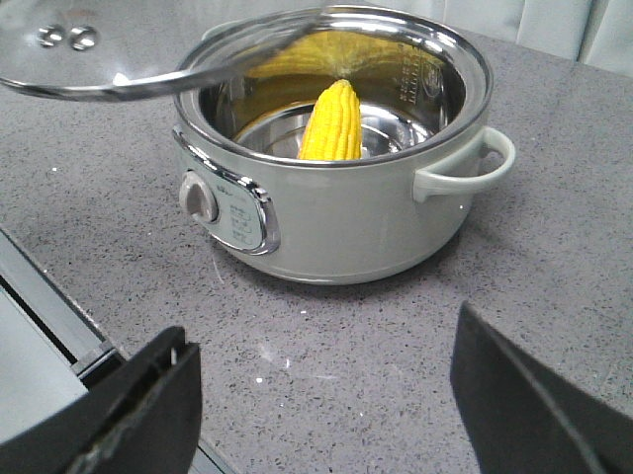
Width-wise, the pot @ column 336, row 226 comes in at 23.9 centimetres.
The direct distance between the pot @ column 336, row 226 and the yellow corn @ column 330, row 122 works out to 11.7 centimetres.
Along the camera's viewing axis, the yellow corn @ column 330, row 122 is 40.3 centimetres out.
